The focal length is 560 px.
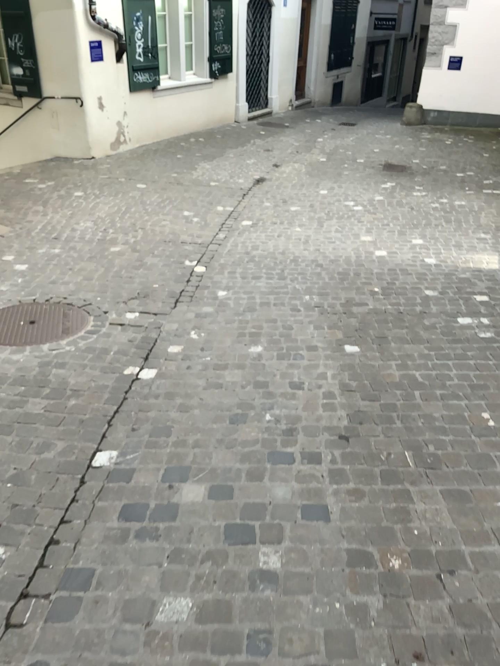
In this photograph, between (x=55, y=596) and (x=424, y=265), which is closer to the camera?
(x=55, y=596)

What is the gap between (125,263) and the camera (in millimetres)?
4766

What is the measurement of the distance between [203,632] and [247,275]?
10.4 feet

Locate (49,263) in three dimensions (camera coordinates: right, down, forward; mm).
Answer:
(-1698, -537, 4746)

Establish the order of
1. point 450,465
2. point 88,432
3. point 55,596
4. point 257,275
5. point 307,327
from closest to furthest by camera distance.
point 55,596 → point 450,465 → point 88,432 → point 307,327 → point 257,275

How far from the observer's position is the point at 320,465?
2.31 metres

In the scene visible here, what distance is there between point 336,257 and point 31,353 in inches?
106

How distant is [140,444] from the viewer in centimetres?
247

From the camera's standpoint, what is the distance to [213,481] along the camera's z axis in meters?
2.23

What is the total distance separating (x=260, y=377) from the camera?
119 inches

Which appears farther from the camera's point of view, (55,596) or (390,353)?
(390,353)

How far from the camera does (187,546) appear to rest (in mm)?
1905

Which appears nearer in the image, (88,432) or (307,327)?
(88,432)

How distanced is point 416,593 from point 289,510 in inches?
20.8

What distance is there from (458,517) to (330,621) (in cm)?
67

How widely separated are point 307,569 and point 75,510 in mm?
887

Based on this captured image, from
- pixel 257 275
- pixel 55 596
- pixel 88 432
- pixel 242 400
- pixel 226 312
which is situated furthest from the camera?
pixel 257 275

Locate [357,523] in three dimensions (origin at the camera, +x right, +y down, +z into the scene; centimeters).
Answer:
(39, 71, 199)

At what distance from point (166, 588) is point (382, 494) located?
2.88ft

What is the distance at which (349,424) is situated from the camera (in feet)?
8.48

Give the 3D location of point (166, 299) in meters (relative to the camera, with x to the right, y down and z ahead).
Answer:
(-0.60, -0.19, 4.07)

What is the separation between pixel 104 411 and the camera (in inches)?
107

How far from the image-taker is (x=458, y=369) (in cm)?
306
